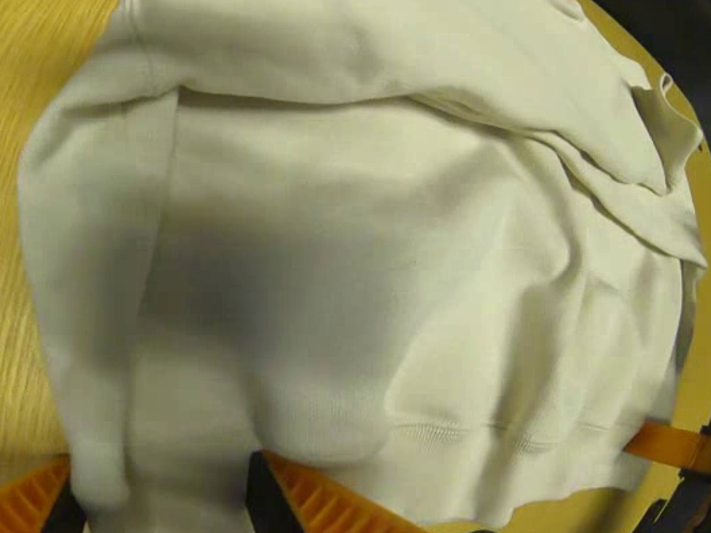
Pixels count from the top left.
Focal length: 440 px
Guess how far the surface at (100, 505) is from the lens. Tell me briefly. Somewhere near 9.9 cm.
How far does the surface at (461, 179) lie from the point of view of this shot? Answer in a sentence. The depth is 17.4 cm.
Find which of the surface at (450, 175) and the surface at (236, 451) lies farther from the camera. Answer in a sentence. The surface at (450, 175) is further.
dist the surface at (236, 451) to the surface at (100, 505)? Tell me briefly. roughly 5.1 cm
